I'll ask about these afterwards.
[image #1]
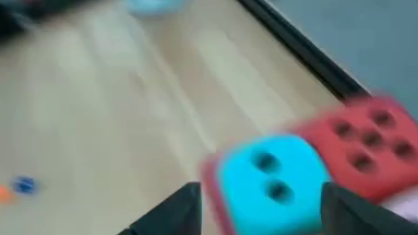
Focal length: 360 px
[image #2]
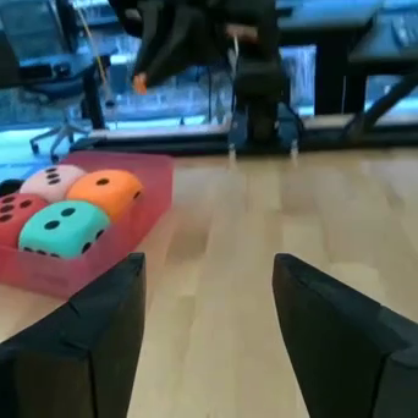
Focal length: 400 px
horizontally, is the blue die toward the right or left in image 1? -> right
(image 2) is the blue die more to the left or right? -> left
